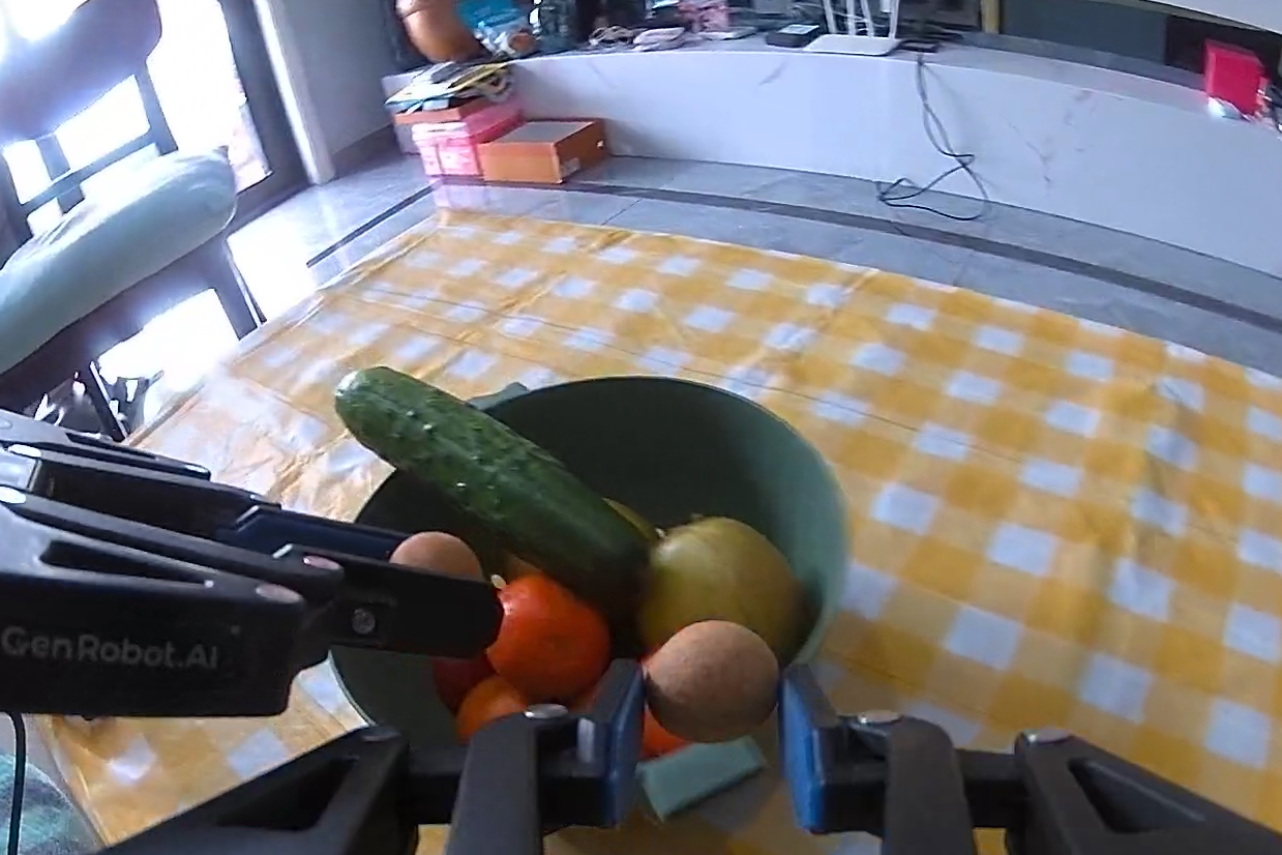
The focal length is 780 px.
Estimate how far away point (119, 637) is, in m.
0.079
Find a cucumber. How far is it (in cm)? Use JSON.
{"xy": [493, 480], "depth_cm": 27.5}
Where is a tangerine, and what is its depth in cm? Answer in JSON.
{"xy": [548, 635], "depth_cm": 26.5}
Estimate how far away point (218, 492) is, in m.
0.160
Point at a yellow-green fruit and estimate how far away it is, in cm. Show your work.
Pixel: (731, 579)
Endpoints: (650, 583), (800, 586)
Apparent span = sqrt((800 - 650)**2 + (586 - 583)**2) = 150 px
Real span ~ 5.6 cm
Distance = focal length * real span / apparent span = 780 * 5.6 / 150 = 29.1 cm
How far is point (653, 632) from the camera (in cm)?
27.8
